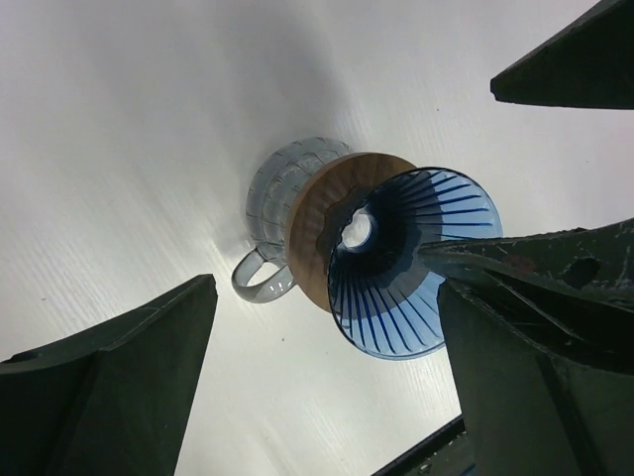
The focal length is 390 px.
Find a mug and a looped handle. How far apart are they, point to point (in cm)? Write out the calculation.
Mug: pixel (284, 173), depth ≈ 26.6 cm
Looped handle: pixel (278, 285), depth ≈ 23.9 cm
Offset across the image ≈ 7.4 cm
Depth offset = 26.6 − 23.9 = 2.7 cm
Total distance = √(offset across the image² + depth offset²) = √(7.4² + 2.7²) = 7.9 cm
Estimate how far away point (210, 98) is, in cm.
27.3
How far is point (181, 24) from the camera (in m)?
0.255
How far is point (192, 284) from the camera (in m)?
0.133
